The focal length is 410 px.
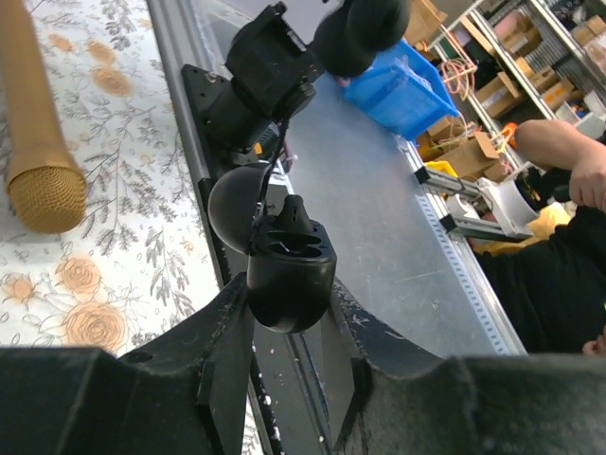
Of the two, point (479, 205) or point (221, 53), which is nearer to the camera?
point (221, 53)

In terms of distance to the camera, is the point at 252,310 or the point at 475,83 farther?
the point at 475,83

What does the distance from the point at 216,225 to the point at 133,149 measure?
313 mm

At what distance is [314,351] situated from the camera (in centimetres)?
39.2

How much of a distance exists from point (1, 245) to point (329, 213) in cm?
36.5

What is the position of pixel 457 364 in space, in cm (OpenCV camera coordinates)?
(1.3, 1.1, 3.4)

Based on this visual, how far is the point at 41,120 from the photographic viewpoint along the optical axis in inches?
11.33

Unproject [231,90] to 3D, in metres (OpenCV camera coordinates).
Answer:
(-0.074, -0.141, 0.419)

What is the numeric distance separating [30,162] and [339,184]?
41.1 centimetres

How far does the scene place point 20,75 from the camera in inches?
12.03

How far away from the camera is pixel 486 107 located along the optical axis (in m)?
3.801

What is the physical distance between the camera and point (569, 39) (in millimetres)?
3354

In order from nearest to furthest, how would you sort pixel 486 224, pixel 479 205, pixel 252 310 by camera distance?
pixel 252 310 → pixel 486 224 → pixel 479 205

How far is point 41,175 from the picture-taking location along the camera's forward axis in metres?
0.258

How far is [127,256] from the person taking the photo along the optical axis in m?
0.319

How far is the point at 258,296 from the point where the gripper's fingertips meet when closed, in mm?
44

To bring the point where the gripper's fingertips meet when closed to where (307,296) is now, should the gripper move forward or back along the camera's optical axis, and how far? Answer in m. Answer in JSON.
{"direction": "back", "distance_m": 0.043}

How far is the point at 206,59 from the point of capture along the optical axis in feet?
1.778

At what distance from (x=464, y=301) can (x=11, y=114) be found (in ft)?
2.095

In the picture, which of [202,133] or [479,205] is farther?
[479,205]

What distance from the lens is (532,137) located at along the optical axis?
0.892m

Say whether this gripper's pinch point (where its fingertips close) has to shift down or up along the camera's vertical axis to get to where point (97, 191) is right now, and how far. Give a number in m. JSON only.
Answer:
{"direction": "up", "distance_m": 0.050}

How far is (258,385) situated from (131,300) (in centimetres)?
12.4

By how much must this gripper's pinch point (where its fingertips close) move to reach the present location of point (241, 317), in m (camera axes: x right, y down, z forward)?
(-0.010, 0.003, -0.041)

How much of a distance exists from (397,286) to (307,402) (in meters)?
0.243

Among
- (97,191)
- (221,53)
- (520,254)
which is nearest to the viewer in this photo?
(97,191)

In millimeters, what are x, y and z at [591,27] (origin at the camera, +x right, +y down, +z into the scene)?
(2295, -1587, 3282)
